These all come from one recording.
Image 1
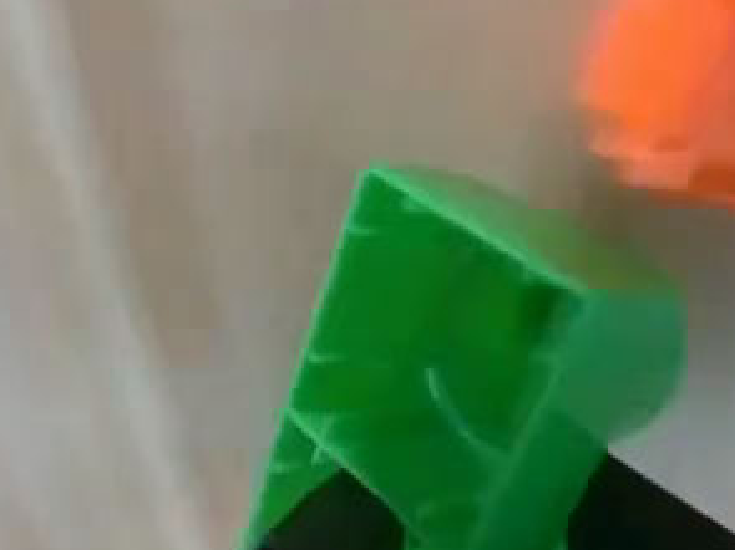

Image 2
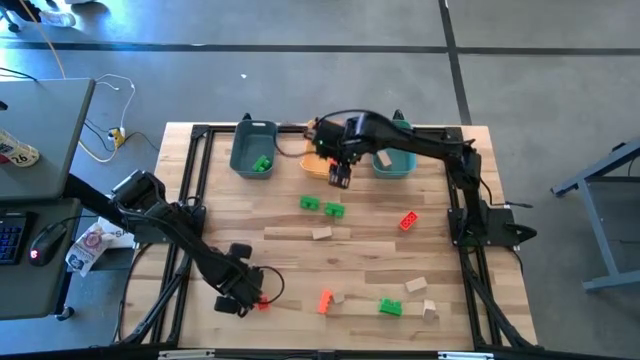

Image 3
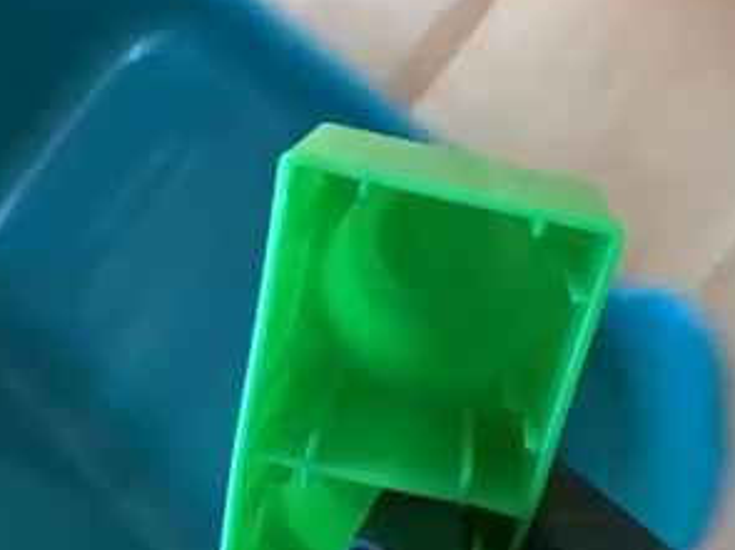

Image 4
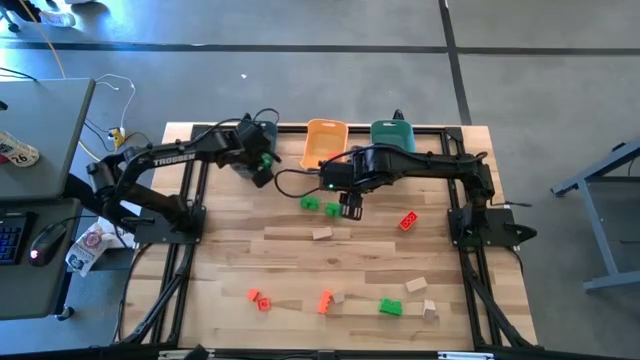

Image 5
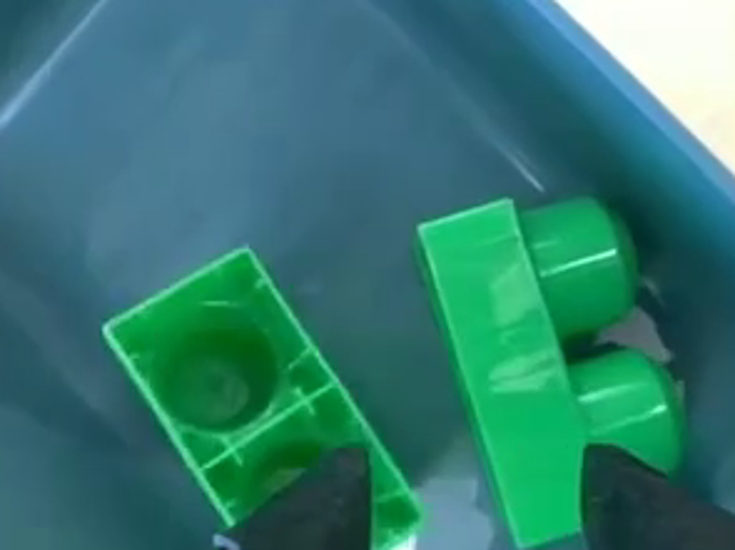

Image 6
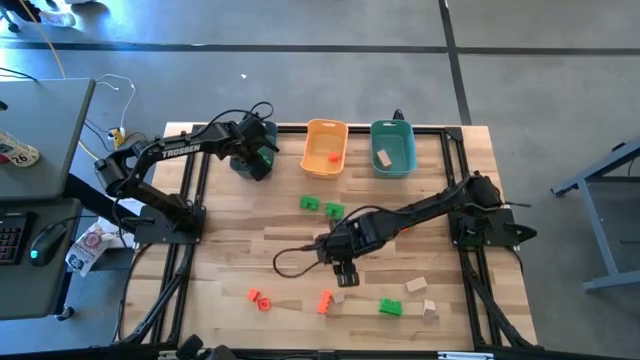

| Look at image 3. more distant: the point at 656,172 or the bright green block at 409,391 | The point at 656,172. |
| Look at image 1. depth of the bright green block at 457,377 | 9.2 centimeters. |
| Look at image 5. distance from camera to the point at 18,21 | 19.5 centimeters. |
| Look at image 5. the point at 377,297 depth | 18.5 centimeters. |
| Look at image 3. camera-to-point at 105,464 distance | 22.9 centimeters. |
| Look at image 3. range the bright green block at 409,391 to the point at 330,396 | 0.9 centimeters. |
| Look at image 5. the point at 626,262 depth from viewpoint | 15.7 centimeters. |
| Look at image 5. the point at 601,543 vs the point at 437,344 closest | The point at 601,543. |
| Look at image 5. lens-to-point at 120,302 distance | 19.7 centimeters. |
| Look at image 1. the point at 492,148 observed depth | 10.9 centimeters. |
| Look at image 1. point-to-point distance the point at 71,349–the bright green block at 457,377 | 6.2 centimeters. |
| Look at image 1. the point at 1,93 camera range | 11.2 centimeters. |
